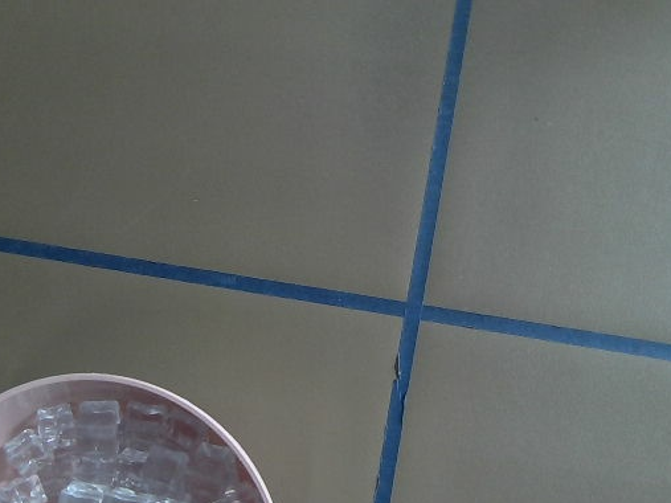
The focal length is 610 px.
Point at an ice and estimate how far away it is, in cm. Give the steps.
Location: (28, 453)
Edges: (12, 466), (40, 438)
Size in the image = √((40 − 12)² + (466 − 438)²) = 40 px
Physical size ≈ 2.3 cm
Distance from the camera = focal length × physical size ÷ size in the image = 610 × 2.3 ÷ 40 = 35.1 cm
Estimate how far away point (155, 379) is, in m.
0.400
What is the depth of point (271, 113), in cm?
40.7
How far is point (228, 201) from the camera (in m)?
0.405
